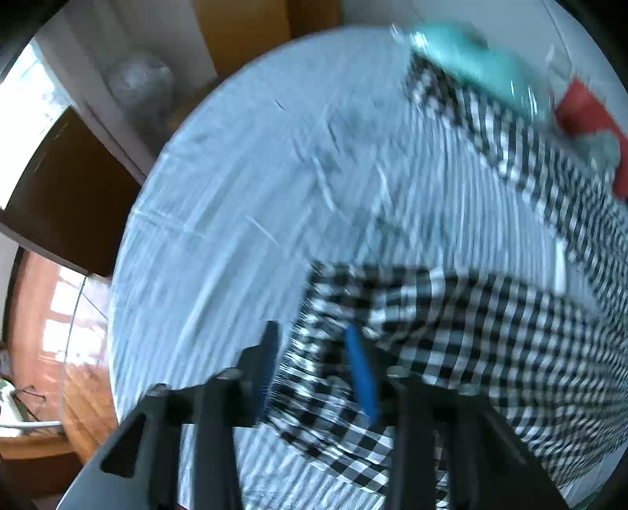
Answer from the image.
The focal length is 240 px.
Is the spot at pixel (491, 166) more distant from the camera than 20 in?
nope
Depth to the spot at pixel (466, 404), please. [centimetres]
~5.6 cm
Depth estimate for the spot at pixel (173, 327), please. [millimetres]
~182 mm
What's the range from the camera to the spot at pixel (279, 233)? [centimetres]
~20.2 cm
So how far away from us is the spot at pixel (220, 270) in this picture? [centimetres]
~19.5 cm
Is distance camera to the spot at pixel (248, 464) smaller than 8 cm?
nope
